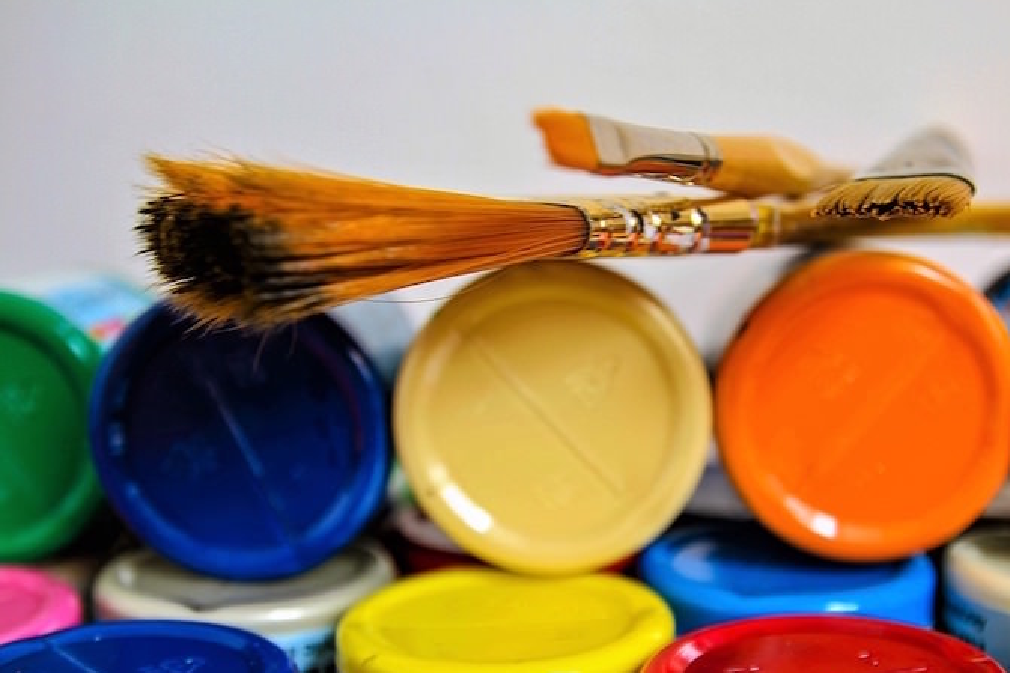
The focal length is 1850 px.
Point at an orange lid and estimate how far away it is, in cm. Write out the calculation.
Position in the image: (869, 407)
Edge pixels: (760, 518), (977, 292)
Apparent size = sqrt((977 - 760)^2 + (518 - 292)^2) = 313 px
Actual size: about 3.6 cm
Depth = focal length * actual size / apparent size = 1850 * 3.6 / 313 = 21.3 cm
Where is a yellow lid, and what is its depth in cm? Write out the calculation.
Position in the image: (505, 631)
Edge pixels: (336, 637), (673, 628)
Apparent size = sqrt((673 - 336)^2 + (637 - 628)^2) = 337 px
Actual size: about 3.7 cm
Depth = focal length * actual size / apparent size = 1850 * 3.7 / 337 = 20.3 cm
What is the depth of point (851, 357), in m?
0.213
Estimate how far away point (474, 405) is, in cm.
21.3
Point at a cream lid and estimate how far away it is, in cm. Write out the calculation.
Position in the image: (553, 419)
Edge pixels: (396, 443), (709, 392)
Apparent size = sqrt((709 - 396)^2 + (443 - 392)^2) = 317 px
Actual size: about 3.7 cm
Depth = focal length * actual size / apparent size = 1850 * 3.7 / 317 = 21.6 cm
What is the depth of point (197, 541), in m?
0.216
